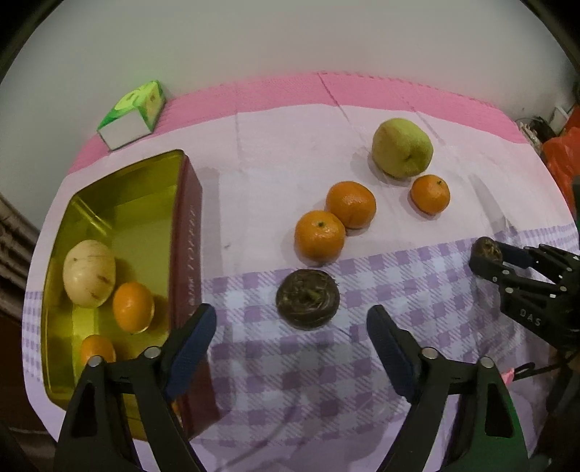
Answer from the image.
If someone blew on the green pear at (401,148) from the side facing away from the middle of the photo, which way would it drift in the image, left or right?
Left
Moving from the dark brown fruit at (307,304) to the green pear at (401,148), does the horizontal pixel coordinate increase?
Yes
Viewed upside down, would the green pear at (401,148) look higher in the photo than the dark brown fruit at (307,304)?
No
